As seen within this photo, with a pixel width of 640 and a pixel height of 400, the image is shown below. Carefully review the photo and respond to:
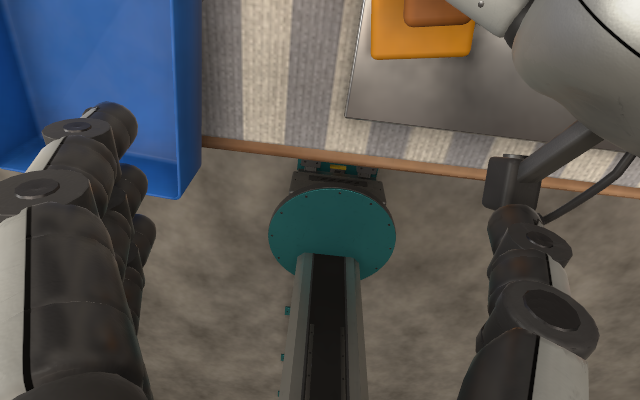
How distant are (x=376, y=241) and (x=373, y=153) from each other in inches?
33.93

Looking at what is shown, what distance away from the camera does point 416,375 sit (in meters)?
2.107

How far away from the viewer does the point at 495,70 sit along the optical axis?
0.925 feet

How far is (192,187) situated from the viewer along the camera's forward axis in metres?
1.379

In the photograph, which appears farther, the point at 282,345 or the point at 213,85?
the point at 282,345

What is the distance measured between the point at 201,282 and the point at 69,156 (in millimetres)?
1752

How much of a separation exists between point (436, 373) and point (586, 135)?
7.582 feet

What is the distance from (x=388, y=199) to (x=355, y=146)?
1063 mm

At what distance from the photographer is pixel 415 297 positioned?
1701 mm

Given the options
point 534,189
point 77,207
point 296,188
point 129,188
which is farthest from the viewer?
point 296,188

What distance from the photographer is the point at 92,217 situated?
6.8 cm

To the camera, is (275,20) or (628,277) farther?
(628,277)

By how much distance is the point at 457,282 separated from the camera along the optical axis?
1.629 meters

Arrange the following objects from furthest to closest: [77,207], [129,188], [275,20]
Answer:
[275,20] > [129,188] > [77,207]

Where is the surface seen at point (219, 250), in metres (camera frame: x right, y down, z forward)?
(-0.455, 0.228, 1.572)

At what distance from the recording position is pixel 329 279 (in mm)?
1125

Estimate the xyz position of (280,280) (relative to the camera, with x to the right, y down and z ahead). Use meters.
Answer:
(-0.190, 0.387, 1.670)

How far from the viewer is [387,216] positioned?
111.0cm

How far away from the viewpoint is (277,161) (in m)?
1.296

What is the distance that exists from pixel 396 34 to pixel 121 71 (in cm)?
23.4

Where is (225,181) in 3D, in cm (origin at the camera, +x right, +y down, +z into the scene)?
(-36.9, -7.2, 135.7)

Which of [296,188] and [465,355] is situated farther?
[465,355]

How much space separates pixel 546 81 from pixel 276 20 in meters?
0.228
